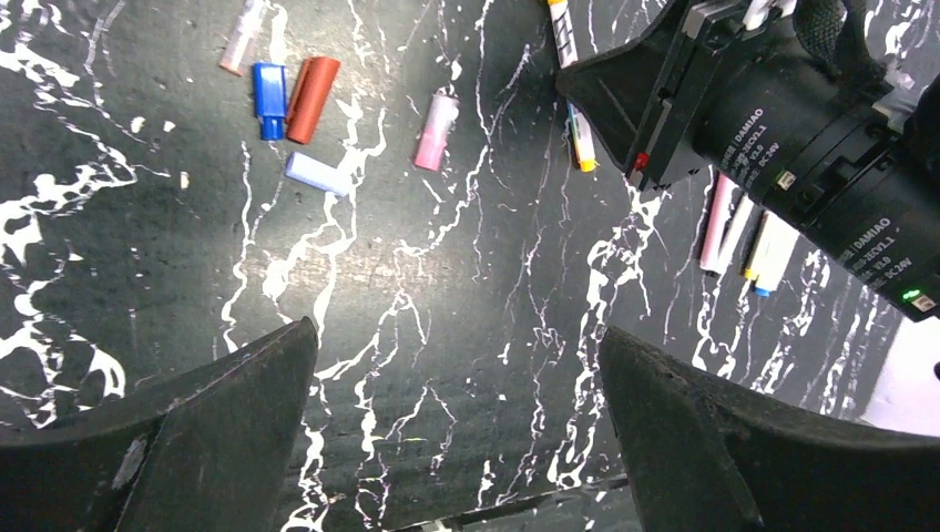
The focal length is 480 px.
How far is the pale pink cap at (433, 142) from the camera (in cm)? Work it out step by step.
Real span ≈ 4.0 cm
Opposite edges: (425, 167), (448, 97)
Span in pixels = √((448 − 425)² + (167 − 97)²) = 74 px
Distance from the camera = focal length × real span / span in pixels = 480 × 4.0 / 74 = 25.9 cm
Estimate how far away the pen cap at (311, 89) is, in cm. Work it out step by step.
Real span ≈ 4.1 cm
Opposite edges: (292, 140), (324, 56)
Span in pixels = √((324 − 292)² + (140 − 56)²) = 90 px
Distance from the camera = focal length × real span / span in pixels = 480 × 4.1 / 90 = 21.9 cm
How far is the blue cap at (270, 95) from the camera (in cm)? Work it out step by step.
Real span ≈ 3.2 cm
Opposite edges: (268, 64), (274, 139)
Span in pixels = √((274 − 268)² + (139 − 64)²) = 75 px
Distance from the camera = focal length × real span / span in pixels = 480 × 3.2 / 75 = 20.5 cm
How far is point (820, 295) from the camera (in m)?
0.497
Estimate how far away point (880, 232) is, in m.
0.158
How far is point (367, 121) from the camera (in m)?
0.247
